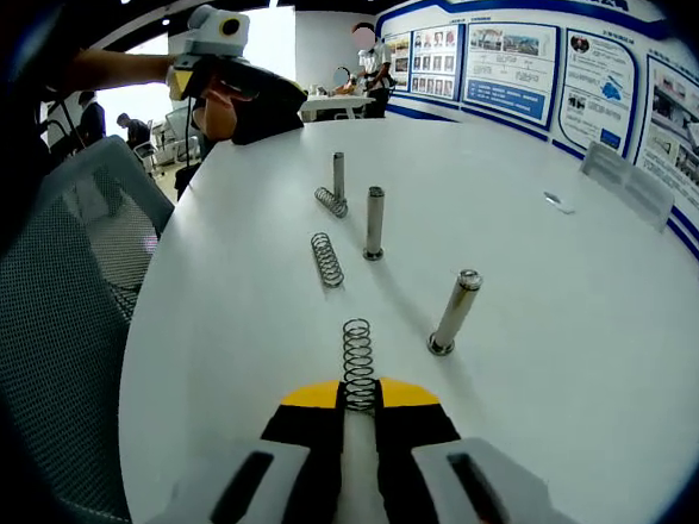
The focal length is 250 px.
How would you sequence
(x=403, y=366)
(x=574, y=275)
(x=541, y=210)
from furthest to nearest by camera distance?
(x=541, y=210)
(x=574, y=275)
(x=403, y=366)

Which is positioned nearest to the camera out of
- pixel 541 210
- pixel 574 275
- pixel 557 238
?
pixel 574 275

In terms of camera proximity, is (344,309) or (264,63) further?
(264,63)

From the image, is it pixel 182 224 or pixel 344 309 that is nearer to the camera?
pixel 344 309

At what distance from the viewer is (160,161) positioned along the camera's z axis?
11.270ft

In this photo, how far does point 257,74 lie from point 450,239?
29.6 centimetres

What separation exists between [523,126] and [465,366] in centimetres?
252.2

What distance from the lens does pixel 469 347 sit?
13.8 cm

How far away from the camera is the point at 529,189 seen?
13.69 inches

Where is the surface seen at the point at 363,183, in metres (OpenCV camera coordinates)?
(0.018, -0.104, 0.323)

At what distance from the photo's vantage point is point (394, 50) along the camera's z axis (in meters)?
2.979

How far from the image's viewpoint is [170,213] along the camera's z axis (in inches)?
11.71

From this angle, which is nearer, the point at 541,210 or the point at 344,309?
the point at 344,309

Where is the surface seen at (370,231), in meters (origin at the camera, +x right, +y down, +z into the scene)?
(0.016, -0.023, 0.189)

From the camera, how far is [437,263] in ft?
0.653

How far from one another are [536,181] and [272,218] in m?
0.495

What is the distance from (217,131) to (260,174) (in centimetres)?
45.9

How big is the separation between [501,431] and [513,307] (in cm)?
9.7

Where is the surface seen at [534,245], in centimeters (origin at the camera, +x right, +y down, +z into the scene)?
(20.0, -1.8, 22.0)

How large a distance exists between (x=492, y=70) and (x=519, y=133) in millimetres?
750

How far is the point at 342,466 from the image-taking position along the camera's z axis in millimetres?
89

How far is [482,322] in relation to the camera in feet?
0.498

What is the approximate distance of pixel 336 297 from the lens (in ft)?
0.567
